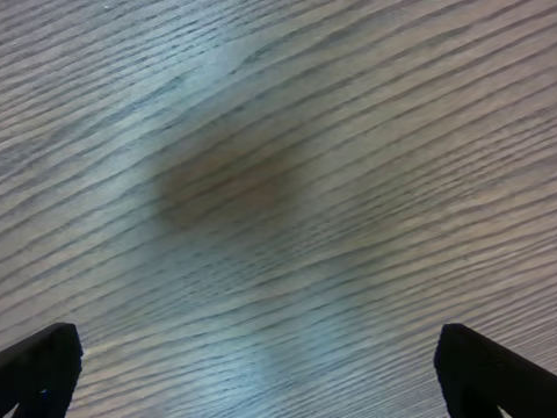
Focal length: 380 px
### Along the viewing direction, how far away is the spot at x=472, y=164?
221 mm

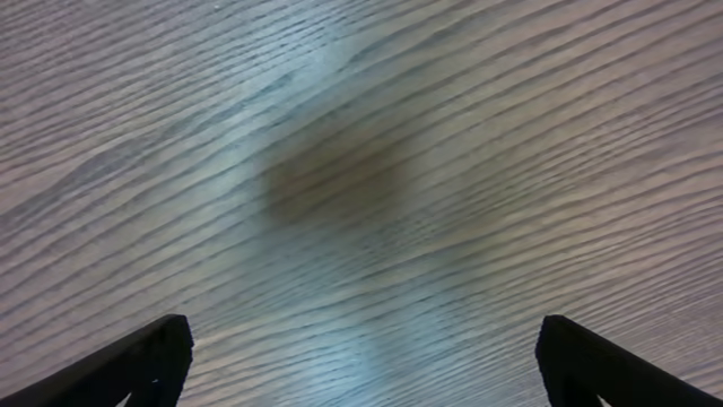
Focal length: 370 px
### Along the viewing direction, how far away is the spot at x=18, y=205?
194 mm

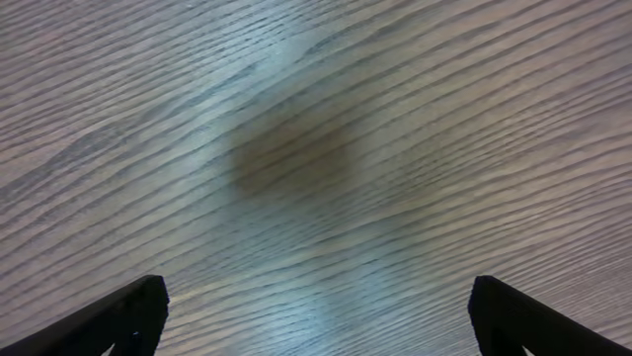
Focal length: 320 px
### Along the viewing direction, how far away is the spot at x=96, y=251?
208 mm

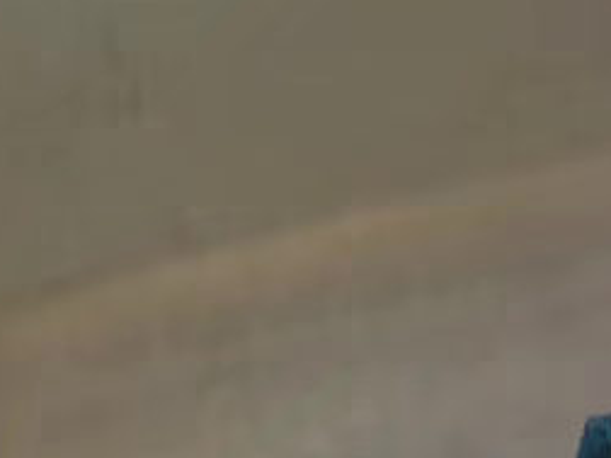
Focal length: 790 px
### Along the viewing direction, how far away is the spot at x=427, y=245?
637 mm

